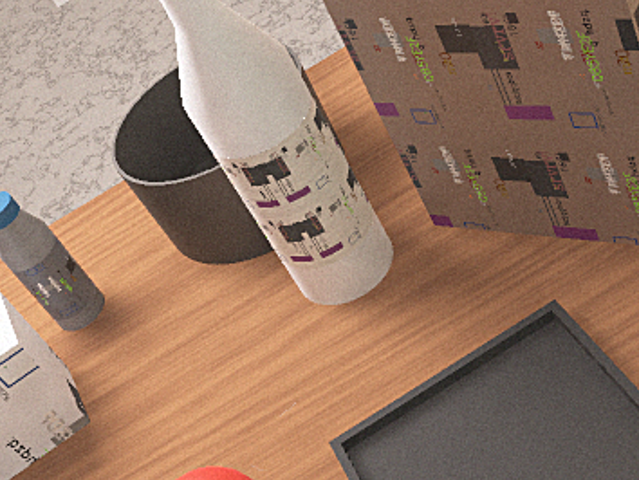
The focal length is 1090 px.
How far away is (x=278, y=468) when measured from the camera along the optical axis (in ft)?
2.331

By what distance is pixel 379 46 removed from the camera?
2.232 ft

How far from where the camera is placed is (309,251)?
0.753 meters

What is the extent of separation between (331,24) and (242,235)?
1.989 meters

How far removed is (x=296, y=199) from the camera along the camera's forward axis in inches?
28.36

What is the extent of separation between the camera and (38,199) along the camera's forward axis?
2.758m

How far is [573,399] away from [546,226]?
0.138m

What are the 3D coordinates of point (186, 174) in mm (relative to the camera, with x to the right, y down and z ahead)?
(-118, -59, 968)

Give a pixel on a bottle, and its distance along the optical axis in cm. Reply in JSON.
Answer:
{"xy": [42, 262], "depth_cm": 84.5}

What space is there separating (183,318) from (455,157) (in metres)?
0.257

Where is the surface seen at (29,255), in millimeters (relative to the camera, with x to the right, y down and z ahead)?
(-223, 12, 837)

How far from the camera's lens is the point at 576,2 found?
58.2 centimetres

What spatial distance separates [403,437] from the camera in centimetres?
68.3

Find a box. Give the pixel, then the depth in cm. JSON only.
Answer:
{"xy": [508, 6], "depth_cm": 60.6}

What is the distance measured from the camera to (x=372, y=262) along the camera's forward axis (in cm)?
77.8

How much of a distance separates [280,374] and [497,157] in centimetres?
21.2
